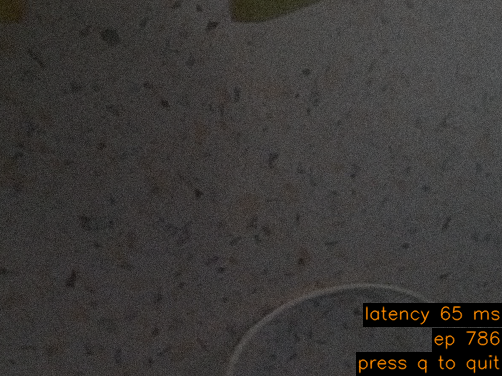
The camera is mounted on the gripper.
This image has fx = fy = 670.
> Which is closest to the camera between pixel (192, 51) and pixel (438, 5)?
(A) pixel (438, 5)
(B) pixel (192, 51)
(B) pixel (192, 51)
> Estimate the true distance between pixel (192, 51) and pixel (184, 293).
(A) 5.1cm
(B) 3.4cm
(A) 5.1cm
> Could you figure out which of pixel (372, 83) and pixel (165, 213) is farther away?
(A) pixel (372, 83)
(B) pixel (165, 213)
(A) pixel (372, 83)
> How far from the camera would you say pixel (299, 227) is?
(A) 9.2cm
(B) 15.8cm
(B) 15.8cm
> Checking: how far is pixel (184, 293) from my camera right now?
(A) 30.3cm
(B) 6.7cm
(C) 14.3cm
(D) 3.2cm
(C) 14.3cm
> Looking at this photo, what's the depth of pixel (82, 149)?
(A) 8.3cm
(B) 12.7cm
(B) 12.7cm
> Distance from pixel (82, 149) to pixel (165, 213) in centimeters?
2.3cm
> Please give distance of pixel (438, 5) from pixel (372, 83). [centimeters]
2.8cm
